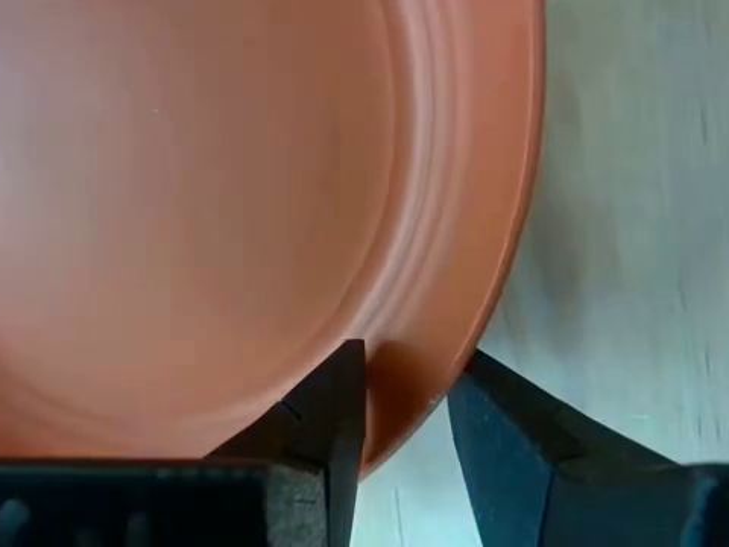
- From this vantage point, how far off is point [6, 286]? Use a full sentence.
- From the viewpoint of this photo, point [6, 286] is 13.4 cm away.
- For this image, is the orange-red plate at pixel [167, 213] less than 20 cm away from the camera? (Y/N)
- Y
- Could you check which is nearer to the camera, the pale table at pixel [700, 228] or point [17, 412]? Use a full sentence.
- The pale table at pixel [700, 228] and point [17, 412] differ in depth, and the closer of them is the pale table at pixel [700, 228].
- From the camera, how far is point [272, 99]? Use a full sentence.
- Point [272, 99] lies at roughly 10.7 cm from the camera.
